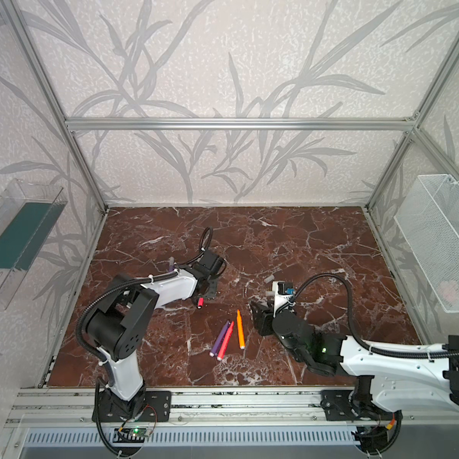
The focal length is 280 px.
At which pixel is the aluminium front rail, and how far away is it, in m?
(189, 406), 0.765 m
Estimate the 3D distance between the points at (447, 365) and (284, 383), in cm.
44.8
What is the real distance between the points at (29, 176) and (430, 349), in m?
1.05
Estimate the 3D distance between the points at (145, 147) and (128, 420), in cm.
86.6
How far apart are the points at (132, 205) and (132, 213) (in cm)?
5.8
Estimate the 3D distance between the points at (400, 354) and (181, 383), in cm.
56.6
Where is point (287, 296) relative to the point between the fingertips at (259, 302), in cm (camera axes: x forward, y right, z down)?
-11.3, 5.4, -4.4
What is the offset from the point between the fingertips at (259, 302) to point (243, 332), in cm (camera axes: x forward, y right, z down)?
6.5, -4.3, 11.0
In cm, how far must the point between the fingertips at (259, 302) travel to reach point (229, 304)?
16.3
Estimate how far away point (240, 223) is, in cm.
117.9
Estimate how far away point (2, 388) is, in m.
0.72
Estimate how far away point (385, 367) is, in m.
0.51
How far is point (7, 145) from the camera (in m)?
0.74
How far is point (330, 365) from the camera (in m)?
0.59
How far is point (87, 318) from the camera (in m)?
0.50
